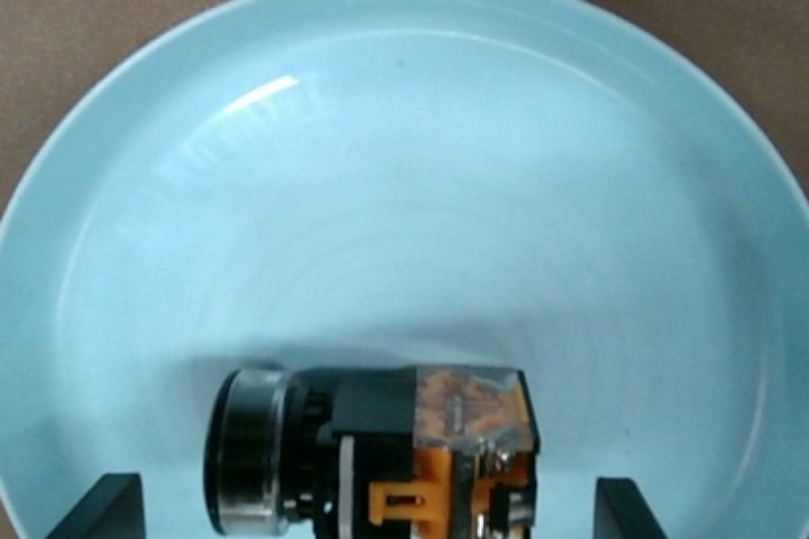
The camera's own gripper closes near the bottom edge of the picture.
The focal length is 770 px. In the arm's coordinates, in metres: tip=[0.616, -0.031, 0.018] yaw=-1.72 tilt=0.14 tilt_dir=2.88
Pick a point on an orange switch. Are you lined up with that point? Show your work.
Orange switch: pixel (381, 468)
Where the gripper would land: (368, 518)
Offset right in the image ≈ 0.004 m
Offset up in the image ≈ 0.019 m
Image right, in the arm's axes = (cos(yaw), sin(yaw)) = (cos(-1.72), sin(-1.72)) = (-0.149, -0.989)
Image up, in the arm's axes = (-sin(yaw), cos(yaw)) = (0.989, -0.149)
Move = offset right × image right + offset up × image up = 0.004 × (-0.149, -0.989) + 0.019 × (0.989, -0.149) = (0.018, -0.007) m
Target = tip + move = (0.616, -0.031) + (0.018, -0.007) = (0.634, -0.038) m
Distance to move = √(0.018² + (-0.007)²) = 0.019 m
Lined up (within 0.02 m)? 0.019 < 0.02, so yes
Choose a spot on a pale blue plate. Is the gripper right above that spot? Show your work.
Pale blue plate: pixel (137, 202)
Where the gripper would land: (368, 518)
Offset right in the image ≈ -0.050 m
Offset up in the image ≈ 0.067 m
Image right, in the arm's axes = (cos(yaw), sin(yaw)) = (cos(-1.72), sin(-1.72)) = (-0.149, -0.989)
Image up, in the arm's axes = (-sin(yaw), cos(yaw)) = (0.989, -0.149)
Move = offset right × image right + offset up × image up = -0.050 × (-0.149, -0.989) + 0.067 × (0.989, -0.149) = (0.074, 0.039) m
Target = tip + move = (0.616, -0.031) + (0.074, 0.039) = (0.690, 0.008) m
Distance to move = √(0.074² + 0.039²) = 0.084 m
Lined up (within 0.02 m)? 0.084 ≥ 0.02, so no
